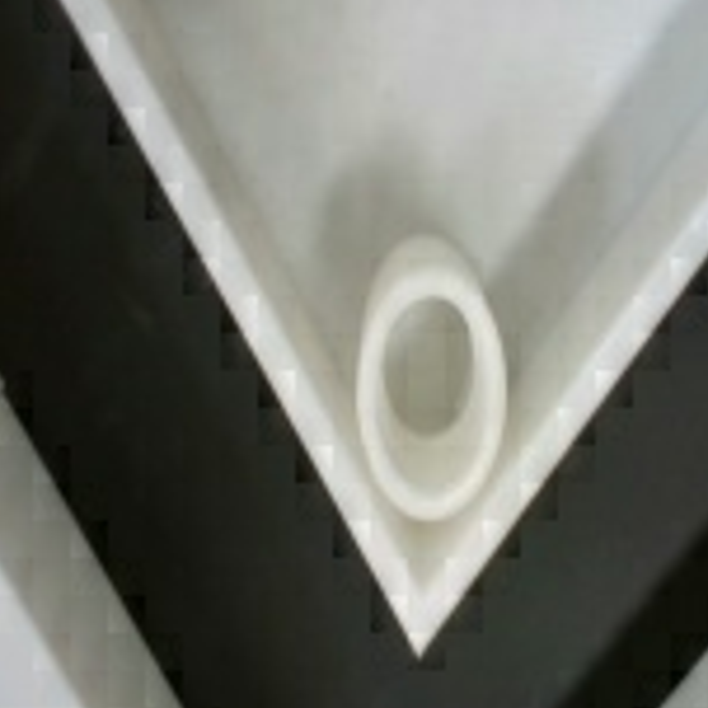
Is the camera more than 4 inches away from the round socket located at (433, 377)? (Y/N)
Y

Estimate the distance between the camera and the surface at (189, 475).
The distance from the camera to the surface at (189, 475) is 7.6 inches.

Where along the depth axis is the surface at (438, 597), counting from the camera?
Seen from the camera, the surface at (438, 597) lies at a depth of 6.5 inches.

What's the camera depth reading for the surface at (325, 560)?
Along the camera's viewing axis, the surface at (325, 560) is 7.7 inches out.

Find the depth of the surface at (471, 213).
The distance from the camera to the surface at (471, 213) is 7.1 inches.

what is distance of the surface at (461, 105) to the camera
The range from the camera to the surface at (461, 105) is 7.0 inches.

